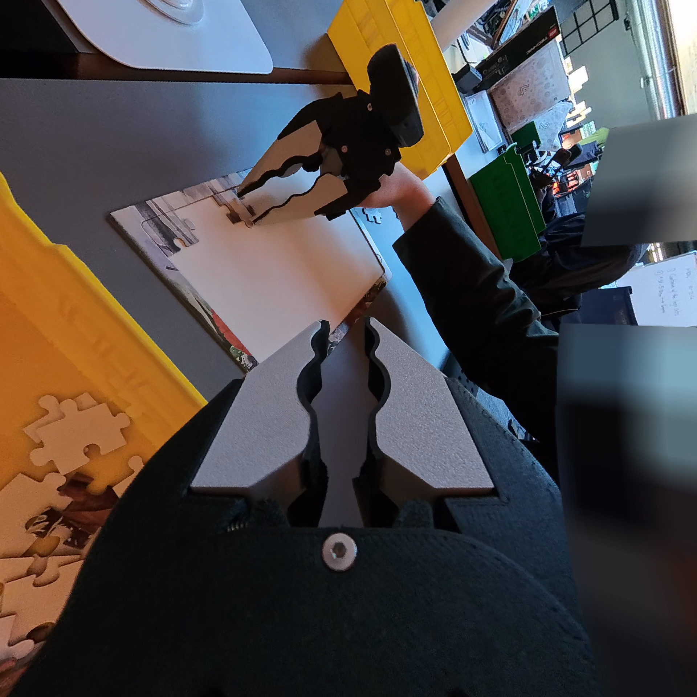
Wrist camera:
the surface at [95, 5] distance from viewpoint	24 cm.
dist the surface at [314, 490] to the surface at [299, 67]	56 cm.
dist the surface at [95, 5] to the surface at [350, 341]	38 cm.
